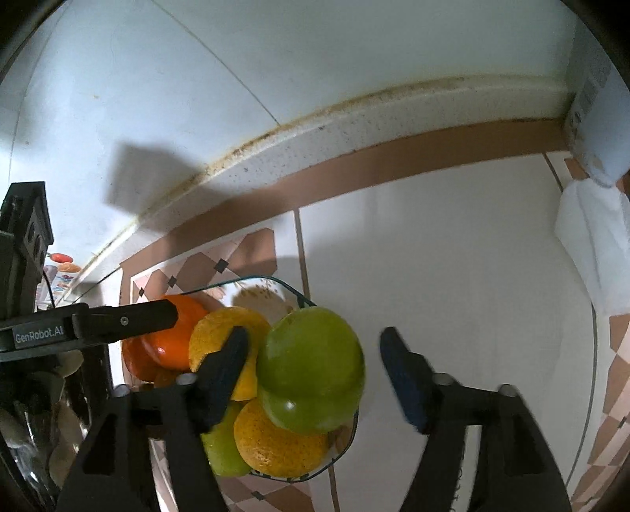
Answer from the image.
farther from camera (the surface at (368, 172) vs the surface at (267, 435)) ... surface at (368, 172)
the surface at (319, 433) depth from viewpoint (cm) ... 9.2
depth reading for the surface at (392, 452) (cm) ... 12.9
